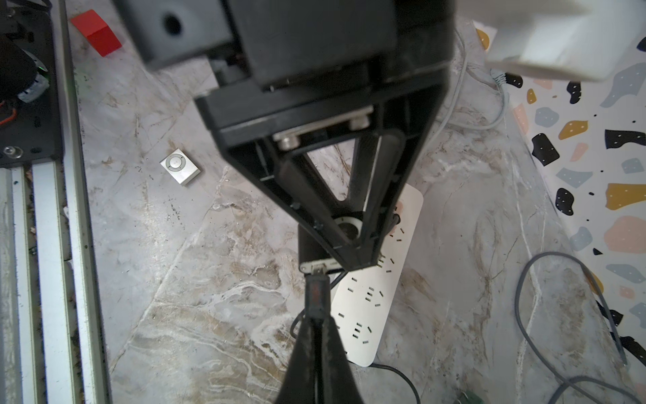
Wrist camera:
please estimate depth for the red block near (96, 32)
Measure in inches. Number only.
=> 11.2
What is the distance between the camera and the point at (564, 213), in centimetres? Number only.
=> 43.5
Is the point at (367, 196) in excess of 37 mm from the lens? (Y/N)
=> Y
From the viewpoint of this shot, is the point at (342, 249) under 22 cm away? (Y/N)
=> Y
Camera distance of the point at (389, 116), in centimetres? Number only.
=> 6.6
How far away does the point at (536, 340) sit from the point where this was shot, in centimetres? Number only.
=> 35.2
